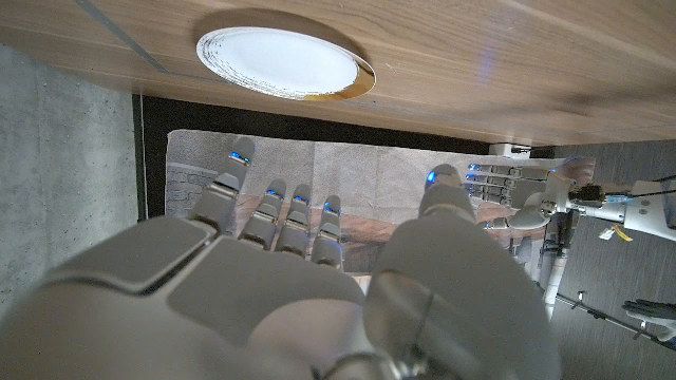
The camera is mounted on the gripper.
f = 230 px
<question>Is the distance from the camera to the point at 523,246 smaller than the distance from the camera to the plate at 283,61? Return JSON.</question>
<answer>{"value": false}</answer>
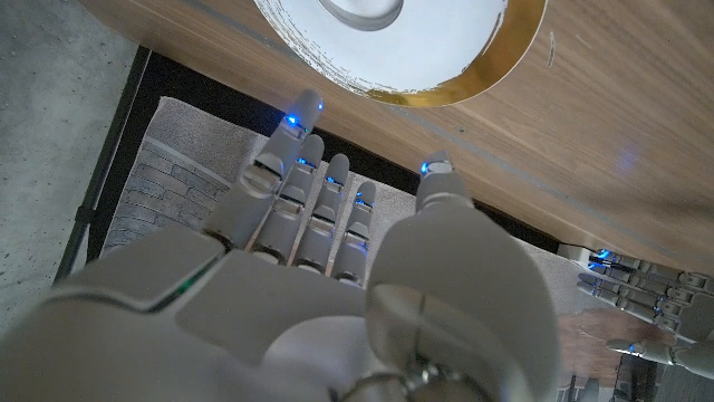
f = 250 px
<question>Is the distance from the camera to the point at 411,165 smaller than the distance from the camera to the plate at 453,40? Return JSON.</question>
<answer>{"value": false}</answer>
